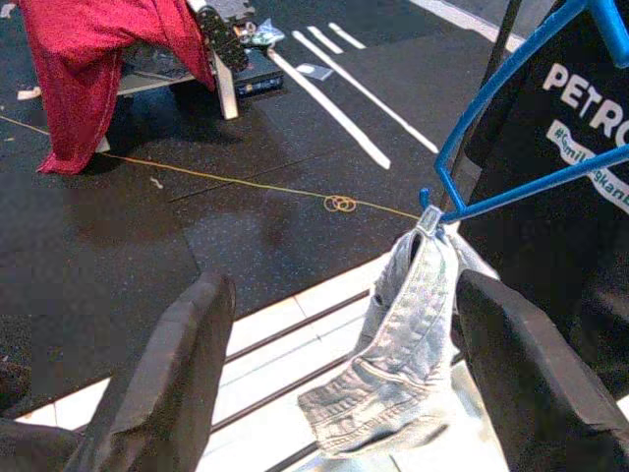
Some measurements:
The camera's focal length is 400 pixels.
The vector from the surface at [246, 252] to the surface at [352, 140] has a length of 57.4 cm.
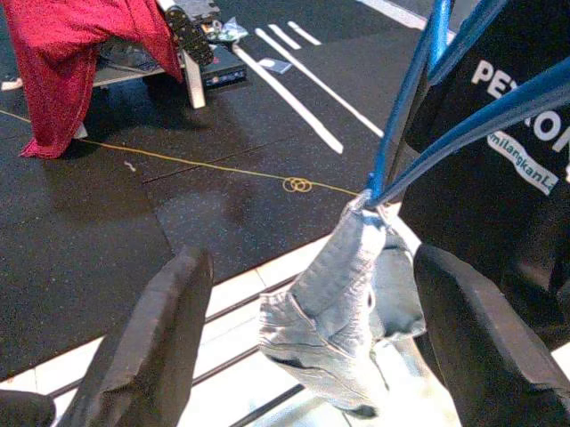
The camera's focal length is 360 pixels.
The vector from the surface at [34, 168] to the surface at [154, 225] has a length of 46.9 cm.
